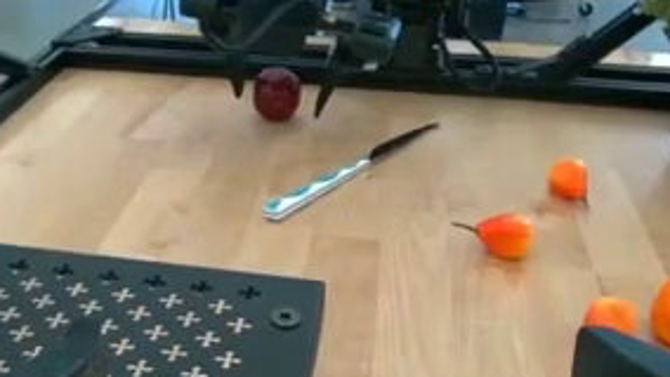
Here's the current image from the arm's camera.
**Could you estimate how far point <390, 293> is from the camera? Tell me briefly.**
Roughly 48.0 cm from the viewpoint.

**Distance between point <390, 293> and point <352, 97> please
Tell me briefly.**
Straight line: 31.8 cm.

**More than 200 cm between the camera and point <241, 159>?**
no

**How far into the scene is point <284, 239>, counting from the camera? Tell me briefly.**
52.6 cm, roughly.

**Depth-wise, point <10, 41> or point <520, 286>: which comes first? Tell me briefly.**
Point <520, 286> is nearer.

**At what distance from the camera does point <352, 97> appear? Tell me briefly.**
That's 75.7 cm.

